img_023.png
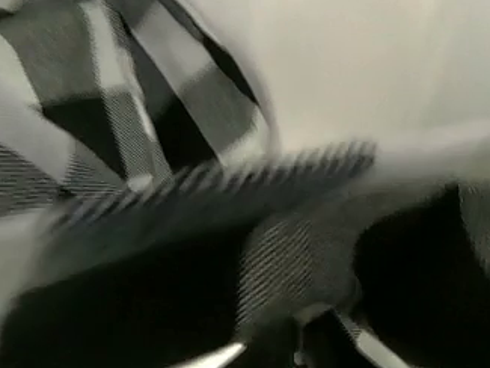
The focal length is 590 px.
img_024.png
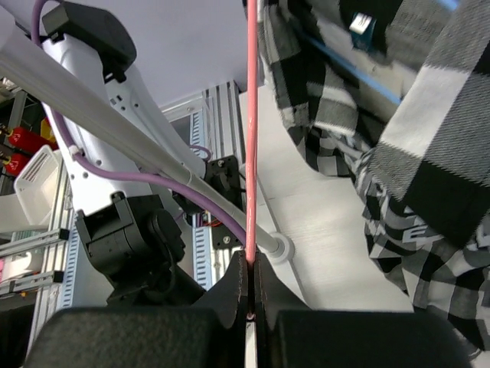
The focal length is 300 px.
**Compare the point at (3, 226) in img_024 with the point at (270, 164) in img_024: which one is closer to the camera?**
The point at (270, 164) in img_024 is closer.

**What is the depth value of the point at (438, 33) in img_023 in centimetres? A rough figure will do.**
About 29cm from the camera.

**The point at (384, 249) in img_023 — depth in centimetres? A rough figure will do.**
12cm or so.

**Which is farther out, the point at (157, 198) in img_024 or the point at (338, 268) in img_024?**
The point at (338, 268) in img_024 is further away.

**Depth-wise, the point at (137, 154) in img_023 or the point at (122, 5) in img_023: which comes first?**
Pretty sure it's the point at (137, 154) in img_023.

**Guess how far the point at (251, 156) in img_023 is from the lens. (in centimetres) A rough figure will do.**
Roughly 30cm from the viewpoint.

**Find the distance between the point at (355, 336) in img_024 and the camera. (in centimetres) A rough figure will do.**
It's roughly 3cm from the lens.

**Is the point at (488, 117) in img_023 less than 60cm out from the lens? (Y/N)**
Y

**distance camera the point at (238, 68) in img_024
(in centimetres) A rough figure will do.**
Looks like 69cm.

